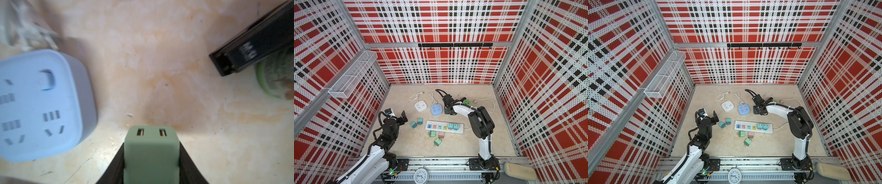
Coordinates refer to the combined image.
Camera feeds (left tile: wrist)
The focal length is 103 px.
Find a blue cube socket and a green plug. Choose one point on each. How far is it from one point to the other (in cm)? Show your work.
Blue cube socket: at (39, 103), depth ≈ 9.9 cm
Green plug: at (151, 152), depth ≈ 7.1 cm
Difference across the image ≈ 11.1 cm
Depth difference = 9.9 - 7.1 = 2.8 cm
Straight-line distance = sqrt(difference across the image^2 + depth difference^2) = sqrt(11.1^2 + 2.8^2) = 11.4 cm
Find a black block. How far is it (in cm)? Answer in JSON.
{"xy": [254, 43], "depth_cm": 8.7}
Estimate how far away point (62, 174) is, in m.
0.133
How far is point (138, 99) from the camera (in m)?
0.127
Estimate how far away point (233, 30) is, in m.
0.121
